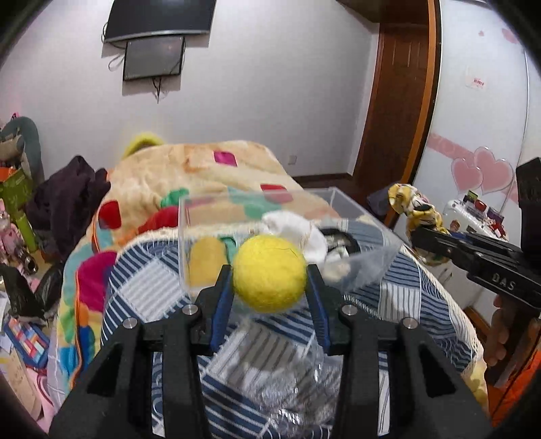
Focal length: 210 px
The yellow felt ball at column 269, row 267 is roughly 4 centimetres across.
